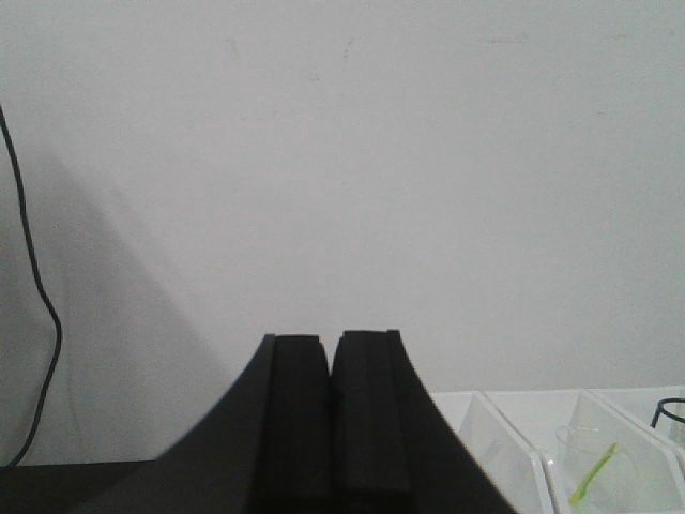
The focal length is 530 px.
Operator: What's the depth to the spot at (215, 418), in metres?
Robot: I'd estimate 0.084 metres.
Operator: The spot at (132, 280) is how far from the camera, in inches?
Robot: Close to 30.6 inches.
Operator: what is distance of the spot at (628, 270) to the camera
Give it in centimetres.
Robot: 84.9 centimetres, roughly.
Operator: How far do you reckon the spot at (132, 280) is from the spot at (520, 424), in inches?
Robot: Roughly 24.0 inches.
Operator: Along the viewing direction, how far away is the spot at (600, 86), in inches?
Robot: 32.2 inches.
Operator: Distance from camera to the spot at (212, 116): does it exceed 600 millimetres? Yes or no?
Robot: yes
